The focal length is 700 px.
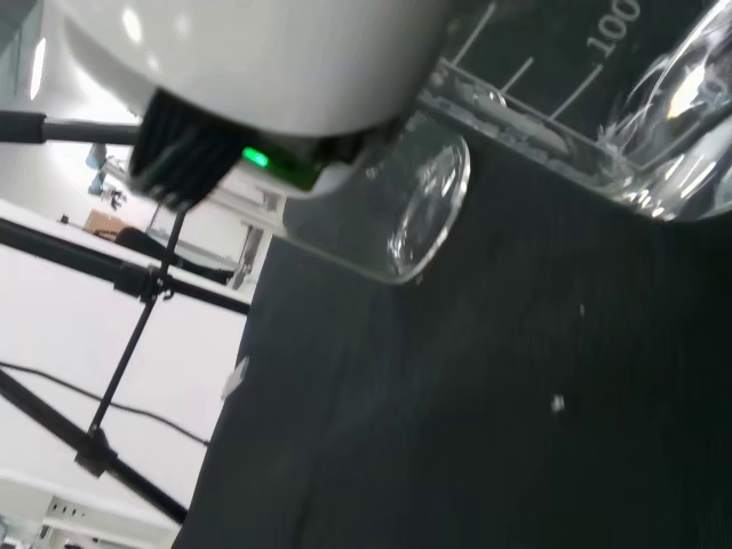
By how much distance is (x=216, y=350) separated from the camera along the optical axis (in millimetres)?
1900

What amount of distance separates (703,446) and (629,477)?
0.053ft

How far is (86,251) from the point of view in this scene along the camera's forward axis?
73.8cm

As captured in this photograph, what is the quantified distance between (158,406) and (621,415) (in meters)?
1.796

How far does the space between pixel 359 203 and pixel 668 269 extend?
15.5 cm

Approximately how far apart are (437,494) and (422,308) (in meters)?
0.074

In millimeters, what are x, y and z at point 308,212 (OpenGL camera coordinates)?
(-22, 24, -257)

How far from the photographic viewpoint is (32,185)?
506.3 cm

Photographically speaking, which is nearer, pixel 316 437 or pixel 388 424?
pixel 388 424

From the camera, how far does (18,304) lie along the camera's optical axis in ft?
5.853

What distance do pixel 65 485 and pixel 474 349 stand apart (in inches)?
84.76

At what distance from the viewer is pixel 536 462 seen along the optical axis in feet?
0.490

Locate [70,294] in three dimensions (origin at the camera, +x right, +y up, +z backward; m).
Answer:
(-0.776, -0.048, -1.833)

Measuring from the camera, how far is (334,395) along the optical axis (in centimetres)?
29.0

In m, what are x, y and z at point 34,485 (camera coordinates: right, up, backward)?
(-0.955, -0.600, -2.018)

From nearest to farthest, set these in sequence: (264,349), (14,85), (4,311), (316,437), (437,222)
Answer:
(437,222) → (316,437) → (264,349) → (4,311) → (14,85)

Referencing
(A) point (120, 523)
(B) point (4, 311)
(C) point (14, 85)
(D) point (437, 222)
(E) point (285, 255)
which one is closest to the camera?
(D) point (437, 222)

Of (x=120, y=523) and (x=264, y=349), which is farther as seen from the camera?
(x=120, y=523)

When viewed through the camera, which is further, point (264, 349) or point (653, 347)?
point (264, 349)

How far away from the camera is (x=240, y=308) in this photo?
3.117 ft

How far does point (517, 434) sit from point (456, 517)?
0.089ft

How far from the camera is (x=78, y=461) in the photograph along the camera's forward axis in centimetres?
63.7

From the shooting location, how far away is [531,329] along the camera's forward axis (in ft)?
0.563
